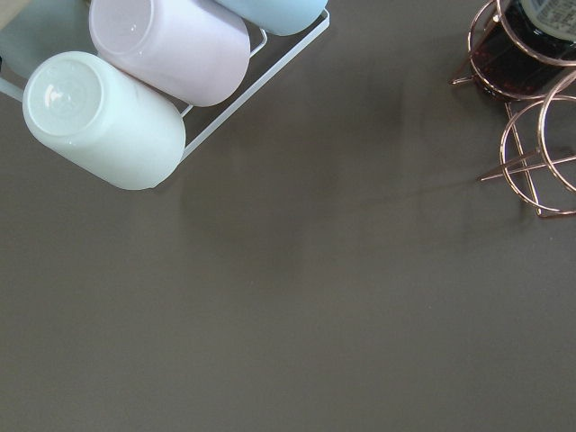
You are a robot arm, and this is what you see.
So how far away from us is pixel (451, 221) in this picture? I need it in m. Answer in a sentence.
Looking through the camera, pixel (451, 221) is about 0.369m away.
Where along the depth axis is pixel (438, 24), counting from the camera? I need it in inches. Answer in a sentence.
Looking through the camera, pixel (438, 24) is about 15.0in away.
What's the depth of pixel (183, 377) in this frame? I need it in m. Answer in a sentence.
Relative to the camera, pixel (183, 377) sits at a depth of 0.380m.
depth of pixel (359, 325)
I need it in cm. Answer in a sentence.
Pixel (359, 325) has a depth from the camera of 37.0cm.
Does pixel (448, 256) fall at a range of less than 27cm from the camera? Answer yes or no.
no
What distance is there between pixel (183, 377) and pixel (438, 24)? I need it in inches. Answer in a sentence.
The vector from pixel (183, 377) to pixel (438, 24) has a length of 15.6in.
